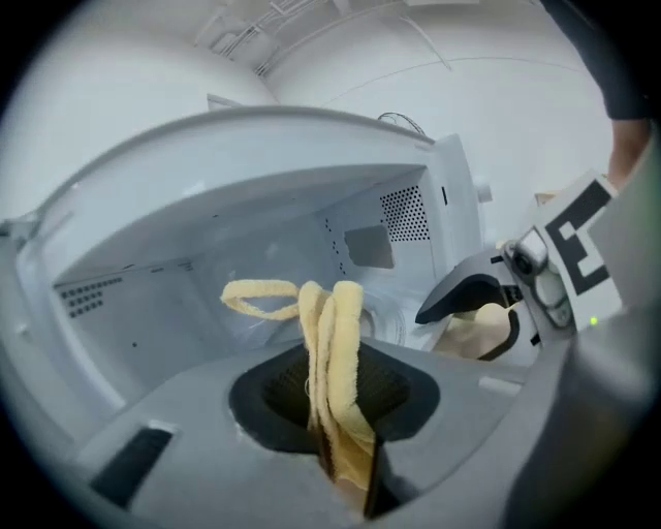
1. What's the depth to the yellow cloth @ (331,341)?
60 mm, roughly.
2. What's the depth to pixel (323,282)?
380 mm, roughly.
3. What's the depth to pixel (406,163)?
109 mm, roughly.
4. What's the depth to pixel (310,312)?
62 mm, roughly.
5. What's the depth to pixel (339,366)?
58 mm, roughly.
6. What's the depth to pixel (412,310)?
198 mm, roughly.
